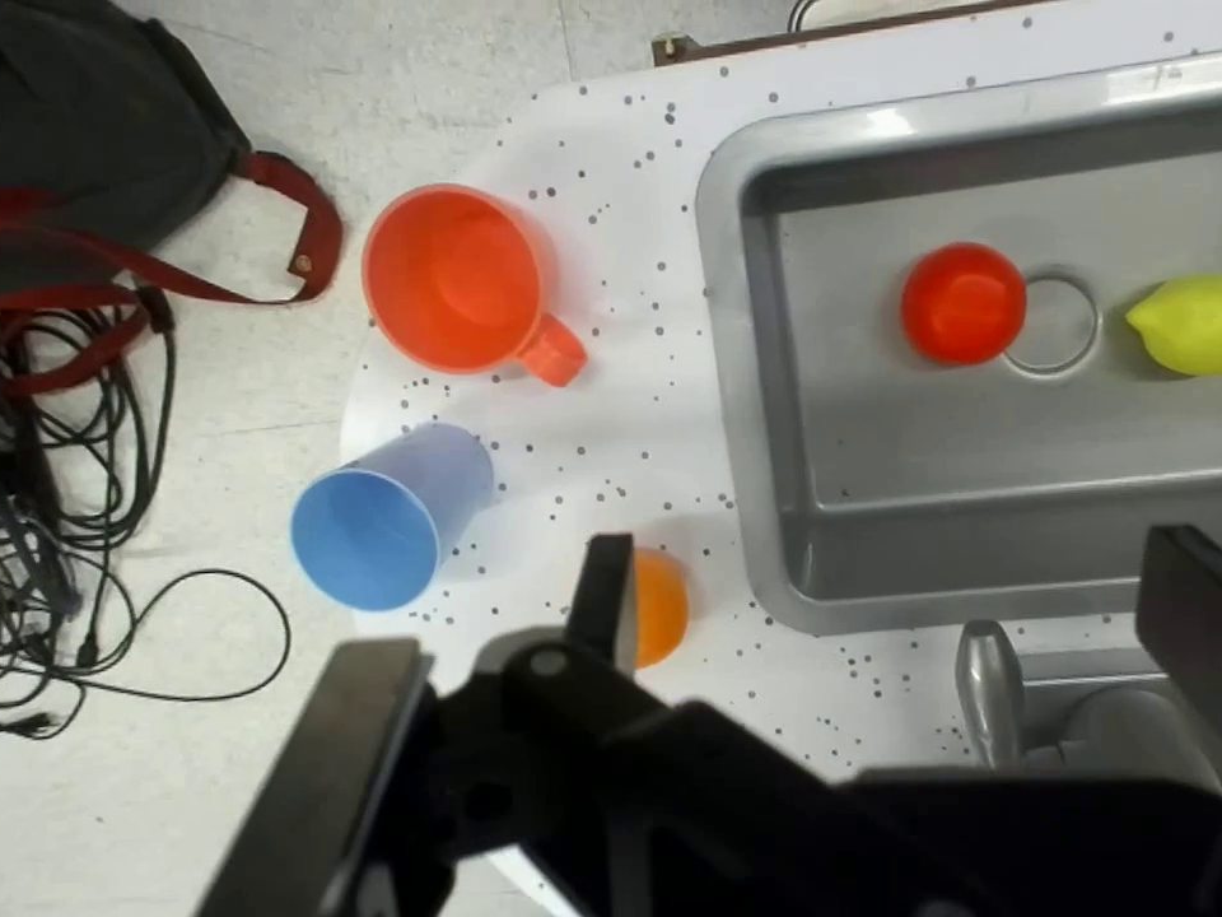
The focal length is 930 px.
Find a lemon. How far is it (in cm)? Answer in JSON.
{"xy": [1213, 325], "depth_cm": 32.6}
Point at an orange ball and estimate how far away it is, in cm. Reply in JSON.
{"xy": [662, 609], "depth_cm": 32.7}
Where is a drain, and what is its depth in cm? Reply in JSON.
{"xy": [1057, 325], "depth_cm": 36.5}
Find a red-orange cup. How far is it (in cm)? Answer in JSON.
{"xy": [448, 280], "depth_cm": 32.6}
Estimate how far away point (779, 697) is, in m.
0.356
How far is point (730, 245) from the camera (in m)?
0.312
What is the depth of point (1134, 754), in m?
0.292
